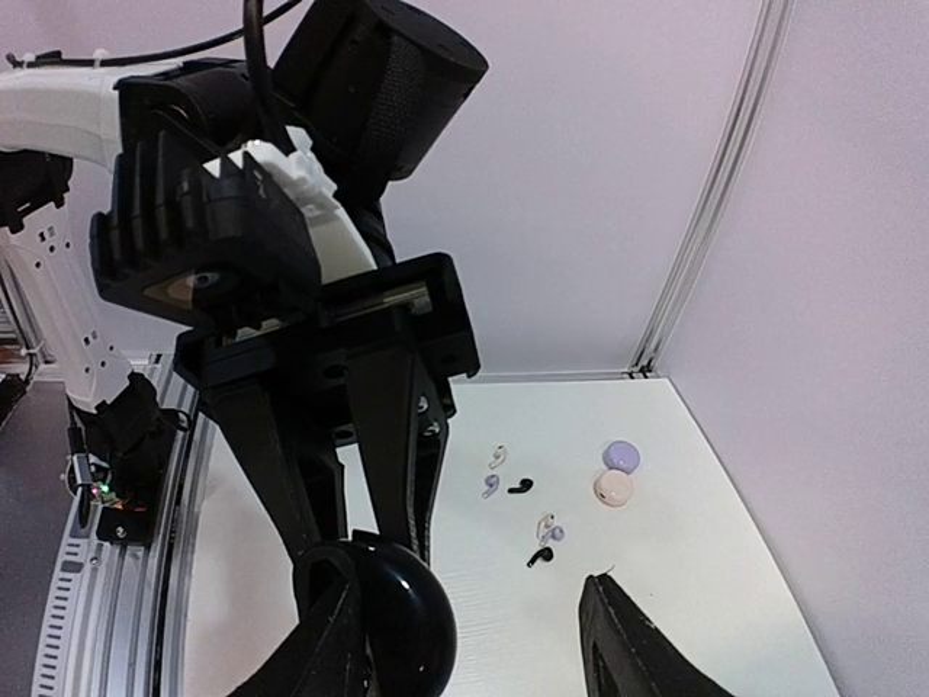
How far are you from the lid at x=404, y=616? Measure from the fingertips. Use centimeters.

Approximately 1.4 centimeters

